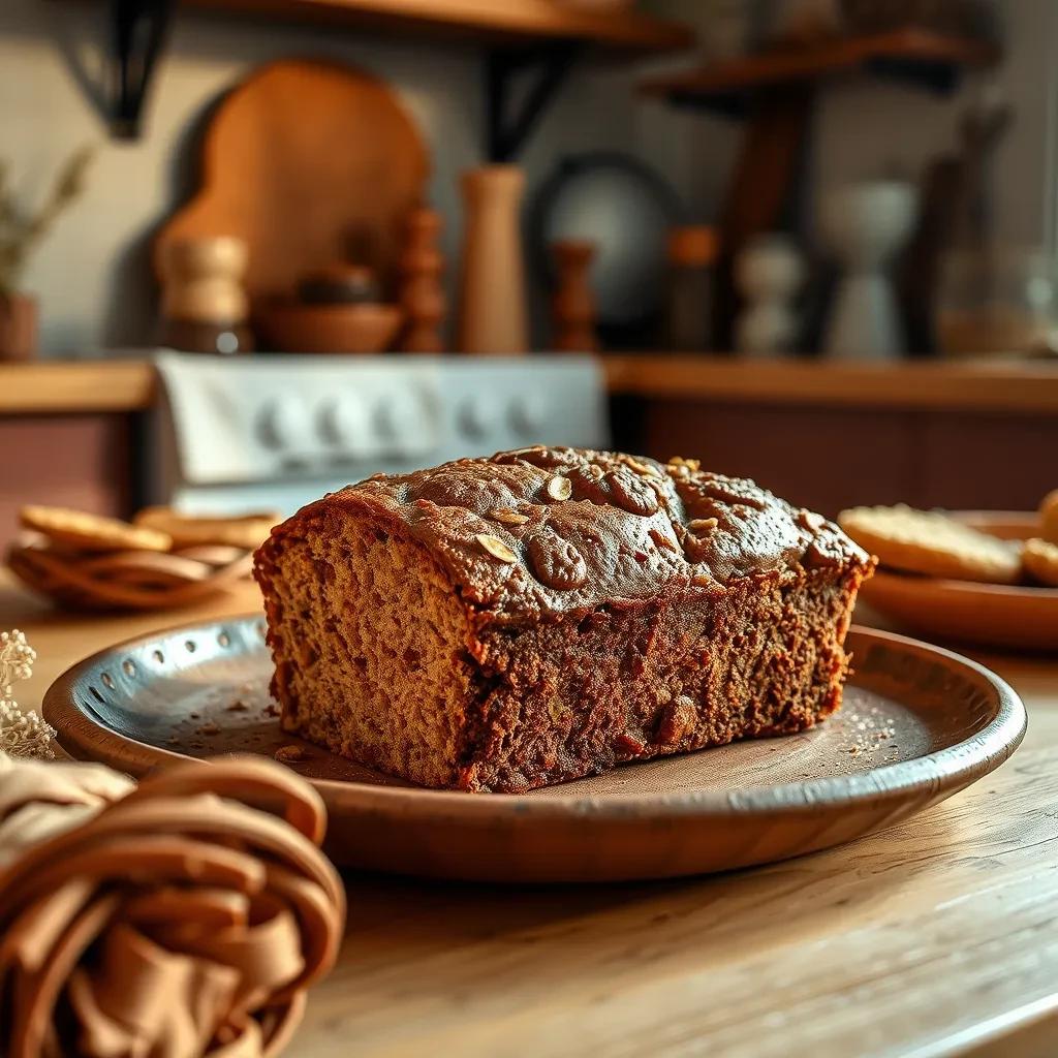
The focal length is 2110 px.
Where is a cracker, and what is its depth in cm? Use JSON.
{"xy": [931, 543], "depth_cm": 95.5}
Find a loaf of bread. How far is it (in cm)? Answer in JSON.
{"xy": [553, 617], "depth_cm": 73.0}
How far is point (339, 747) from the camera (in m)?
0.763
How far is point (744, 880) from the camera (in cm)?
66.5
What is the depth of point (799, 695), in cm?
79.9
